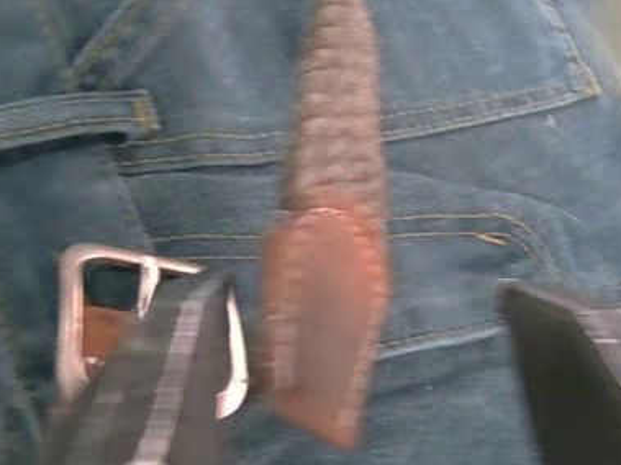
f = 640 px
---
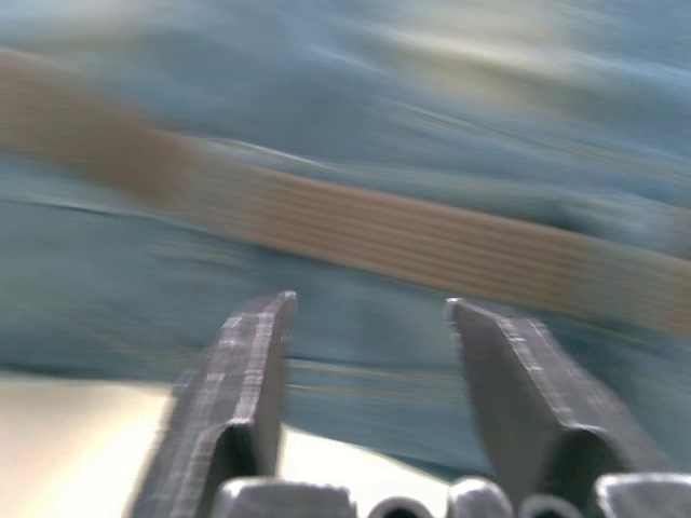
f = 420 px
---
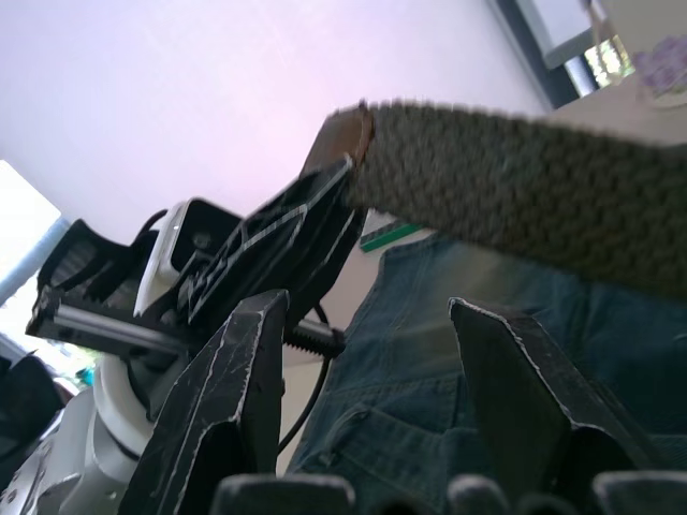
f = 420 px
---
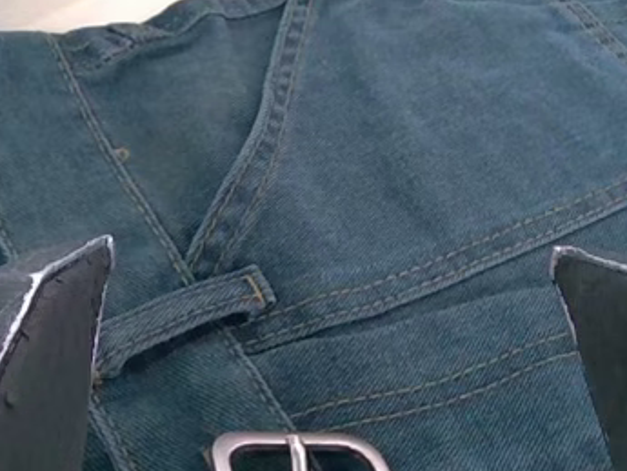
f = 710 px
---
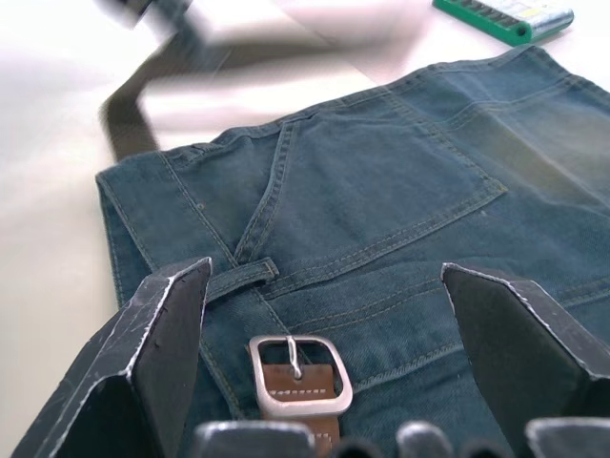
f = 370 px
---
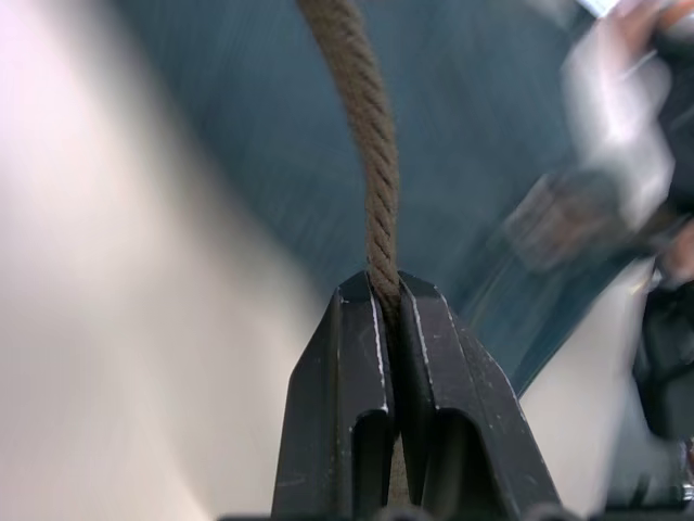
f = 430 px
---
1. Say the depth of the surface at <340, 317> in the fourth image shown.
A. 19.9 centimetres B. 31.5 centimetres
A.
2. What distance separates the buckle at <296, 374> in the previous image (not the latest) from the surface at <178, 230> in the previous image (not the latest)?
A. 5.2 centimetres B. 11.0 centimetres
B.
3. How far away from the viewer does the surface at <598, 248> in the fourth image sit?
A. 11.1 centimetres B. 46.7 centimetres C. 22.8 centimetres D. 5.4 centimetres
C.
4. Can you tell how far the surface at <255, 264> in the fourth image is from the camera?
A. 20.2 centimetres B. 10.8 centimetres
A.
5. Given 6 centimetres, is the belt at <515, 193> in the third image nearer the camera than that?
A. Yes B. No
B.
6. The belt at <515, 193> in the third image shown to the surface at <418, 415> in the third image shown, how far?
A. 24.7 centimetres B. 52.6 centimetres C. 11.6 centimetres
A.
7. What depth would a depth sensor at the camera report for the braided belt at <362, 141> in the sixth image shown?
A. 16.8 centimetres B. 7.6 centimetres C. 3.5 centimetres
B.
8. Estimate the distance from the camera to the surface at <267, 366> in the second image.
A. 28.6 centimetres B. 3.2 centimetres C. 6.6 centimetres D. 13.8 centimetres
C.
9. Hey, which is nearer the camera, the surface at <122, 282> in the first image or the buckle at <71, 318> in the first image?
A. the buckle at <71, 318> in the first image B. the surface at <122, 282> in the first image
A.
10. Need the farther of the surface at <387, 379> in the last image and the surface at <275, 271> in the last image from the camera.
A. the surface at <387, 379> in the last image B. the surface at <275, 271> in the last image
B.
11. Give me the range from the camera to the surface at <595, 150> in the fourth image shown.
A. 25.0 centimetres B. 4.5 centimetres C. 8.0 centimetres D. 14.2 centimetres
A.
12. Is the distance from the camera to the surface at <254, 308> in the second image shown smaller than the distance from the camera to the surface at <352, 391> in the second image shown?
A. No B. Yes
B.
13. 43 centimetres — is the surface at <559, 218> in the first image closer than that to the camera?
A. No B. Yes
B.
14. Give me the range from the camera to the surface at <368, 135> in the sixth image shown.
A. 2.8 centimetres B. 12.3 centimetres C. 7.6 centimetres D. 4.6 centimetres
C.
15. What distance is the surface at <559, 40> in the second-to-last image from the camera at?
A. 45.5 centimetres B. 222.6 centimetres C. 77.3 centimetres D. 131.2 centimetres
A.
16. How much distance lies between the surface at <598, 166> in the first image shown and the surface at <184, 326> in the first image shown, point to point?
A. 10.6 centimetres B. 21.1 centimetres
B.
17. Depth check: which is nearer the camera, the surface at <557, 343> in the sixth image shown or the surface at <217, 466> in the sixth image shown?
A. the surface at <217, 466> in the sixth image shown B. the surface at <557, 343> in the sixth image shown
A.
